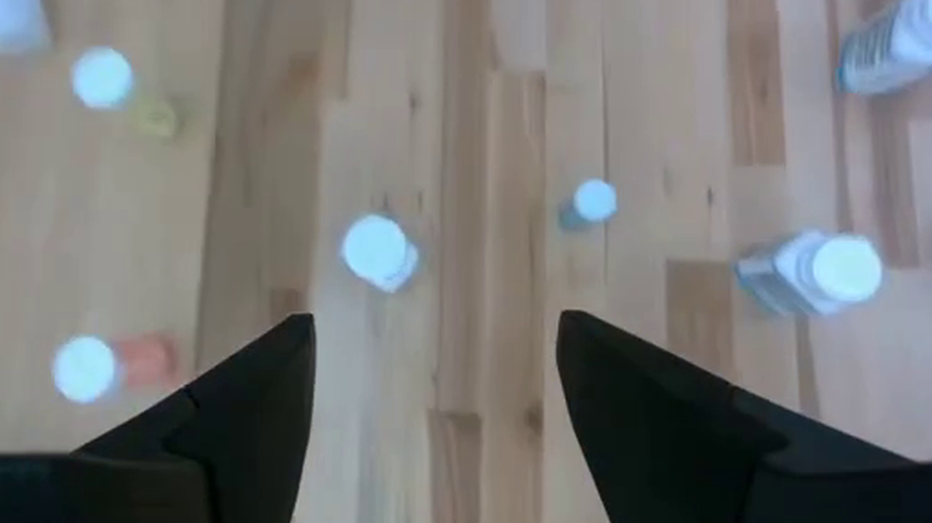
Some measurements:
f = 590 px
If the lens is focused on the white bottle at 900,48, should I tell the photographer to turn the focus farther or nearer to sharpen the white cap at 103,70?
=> nearer
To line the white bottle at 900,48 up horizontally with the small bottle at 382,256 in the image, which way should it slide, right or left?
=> left
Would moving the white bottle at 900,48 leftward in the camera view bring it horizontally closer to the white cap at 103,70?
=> yes
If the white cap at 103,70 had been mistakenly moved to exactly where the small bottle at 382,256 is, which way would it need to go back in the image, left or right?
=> left
